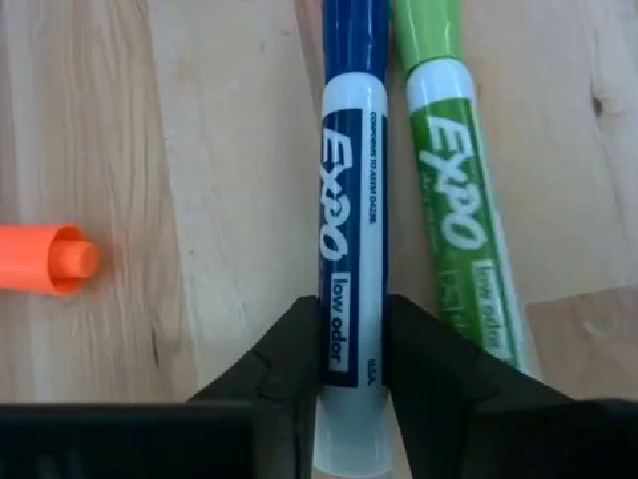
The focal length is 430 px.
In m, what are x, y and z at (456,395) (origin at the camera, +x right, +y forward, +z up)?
(0.020, 0.063, -0.023)

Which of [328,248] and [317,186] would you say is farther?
[317,186]

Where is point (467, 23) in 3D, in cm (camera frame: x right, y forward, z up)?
(4.3, 12.5, 6.3)

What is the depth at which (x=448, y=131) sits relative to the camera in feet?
0.335

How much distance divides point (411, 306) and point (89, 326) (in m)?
0.085

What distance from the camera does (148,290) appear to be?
0.380ft

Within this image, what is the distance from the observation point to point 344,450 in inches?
3.48

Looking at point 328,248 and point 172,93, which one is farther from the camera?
point 172,93

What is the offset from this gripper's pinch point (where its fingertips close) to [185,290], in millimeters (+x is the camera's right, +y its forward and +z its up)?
(-45, 6, 6)

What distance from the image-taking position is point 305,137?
0.121 meters

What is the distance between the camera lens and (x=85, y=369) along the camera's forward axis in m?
0.113

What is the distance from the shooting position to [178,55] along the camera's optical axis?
0.416 feet

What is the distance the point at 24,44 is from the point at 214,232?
0.085 m

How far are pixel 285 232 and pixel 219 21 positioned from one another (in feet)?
0.219

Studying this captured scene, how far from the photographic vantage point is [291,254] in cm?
11.6

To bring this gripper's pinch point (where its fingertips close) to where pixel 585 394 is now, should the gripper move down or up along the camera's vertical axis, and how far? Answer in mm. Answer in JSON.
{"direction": "down", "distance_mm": 19}

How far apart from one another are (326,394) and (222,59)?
97mm

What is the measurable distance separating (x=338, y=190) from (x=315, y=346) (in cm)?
3.5

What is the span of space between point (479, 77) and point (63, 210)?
0.124 m

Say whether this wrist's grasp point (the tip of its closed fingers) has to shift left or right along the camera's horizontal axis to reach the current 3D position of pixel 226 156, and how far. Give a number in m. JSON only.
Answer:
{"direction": "left", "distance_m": 0.035}

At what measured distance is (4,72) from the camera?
128mm

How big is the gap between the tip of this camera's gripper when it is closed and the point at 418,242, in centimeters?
2.6

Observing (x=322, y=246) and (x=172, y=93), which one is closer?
(x=322, y=246)

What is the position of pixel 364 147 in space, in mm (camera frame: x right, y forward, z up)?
(10, 96, 20)

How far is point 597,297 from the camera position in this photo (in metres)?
0.111
